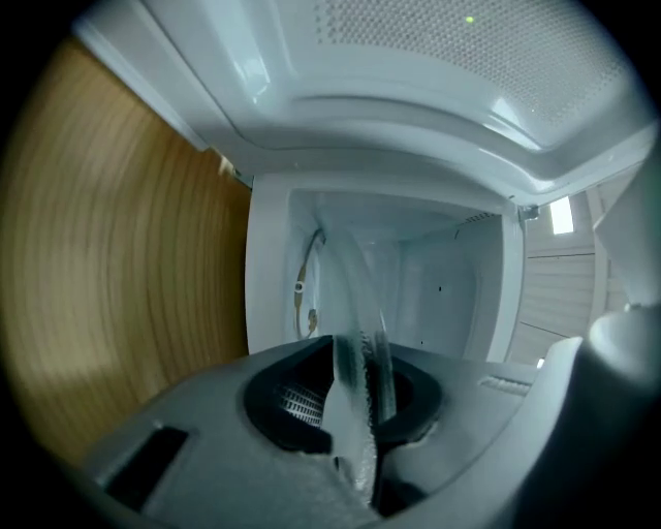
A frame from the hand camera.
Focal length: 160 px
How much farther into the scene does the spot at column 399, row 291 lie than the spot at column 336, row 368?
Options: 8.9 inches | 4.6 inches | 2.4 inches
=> 8.9 inches
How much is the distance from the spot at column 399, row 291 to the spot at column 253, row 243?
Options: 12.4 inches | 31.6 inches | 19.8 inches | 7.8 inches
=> 12.4 inches
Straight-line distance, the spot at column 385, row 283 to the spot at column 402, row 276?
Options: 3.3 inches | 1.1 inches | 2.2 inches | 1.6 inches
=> 1.6 inches
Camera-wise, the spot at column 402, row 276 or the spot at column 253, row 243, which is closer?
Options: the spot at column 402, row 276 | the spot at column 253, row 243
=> the spot at column 253, row 243
